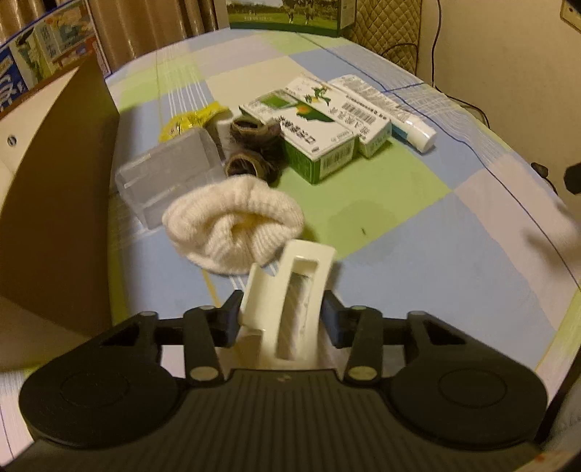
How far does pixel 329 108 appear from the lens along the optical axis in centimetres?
24.7

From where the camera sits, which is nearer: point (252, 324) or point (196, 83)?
point (252, 324)

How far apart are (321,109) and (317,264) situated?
17.2cm

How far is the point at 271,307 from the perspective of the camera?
0.450 feet

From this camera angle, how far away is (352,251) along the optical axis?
7.47 inches

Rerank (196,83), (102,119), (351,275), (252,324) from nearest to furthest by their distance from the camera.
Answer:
(252,324)
(351,275)
(102,119)
(196,83)

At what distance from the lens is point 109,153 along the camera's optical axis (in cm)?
26.1

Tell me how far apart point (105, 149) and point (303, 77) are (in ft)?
0.797

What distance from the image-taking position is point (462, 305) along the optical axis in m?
0.157

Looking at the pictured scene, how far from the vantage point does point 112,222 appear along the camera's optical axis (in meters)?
0.221

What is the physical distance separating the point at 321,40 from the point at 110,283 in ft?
1.740

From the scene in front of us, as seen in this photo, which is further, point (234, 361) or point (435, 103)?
point (435, 103)

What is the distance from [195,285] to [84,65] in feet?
0.917

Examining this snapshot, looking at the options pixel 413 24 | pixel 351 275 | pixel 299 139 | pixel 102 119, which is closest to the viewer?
pixel 351 275

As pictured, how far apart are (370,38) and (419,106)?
545 millimetres

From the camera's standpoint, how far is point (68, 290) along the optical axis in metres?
0.126

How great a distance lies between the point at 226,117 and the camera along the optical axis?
220 millimetres

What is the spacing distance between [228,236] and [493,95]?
86.3 centimetres

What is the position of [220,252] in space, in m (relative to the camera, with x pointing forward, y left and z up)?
(0.154, 0.037, -0.013)

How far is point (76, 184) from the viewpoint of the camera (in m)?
0.171

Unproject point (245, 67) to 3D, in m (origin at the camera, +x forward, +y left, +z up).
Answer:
(0.373, 0.062, 0.259)

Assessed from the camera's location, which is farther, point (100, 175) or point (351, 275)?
point (100, 175)

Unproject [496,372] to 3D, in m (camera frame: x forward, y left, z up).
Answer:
(0.047, -0.055, -0.037)
